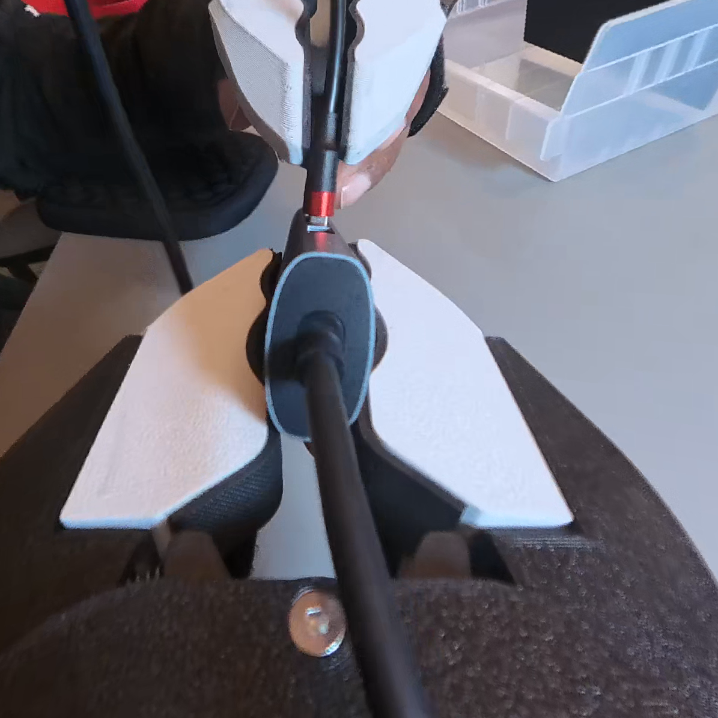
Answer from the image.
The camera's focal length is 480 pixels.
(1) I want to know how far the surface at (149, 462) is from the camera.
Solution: approx. 7.1 centimetres
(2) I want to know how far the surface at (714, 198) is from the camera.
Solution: approx. 29.5 centimetres
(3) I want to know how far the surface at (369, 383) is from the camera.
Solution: approx. 8.6 centimetres
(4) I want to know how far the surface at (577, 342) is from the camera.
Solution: approx. 24.2 centimetres
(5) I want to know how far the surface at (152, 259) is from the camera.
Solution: approx. 30.7 centimetres
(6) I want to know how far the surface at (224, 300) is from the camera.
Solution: approx. 10.1 centimetres
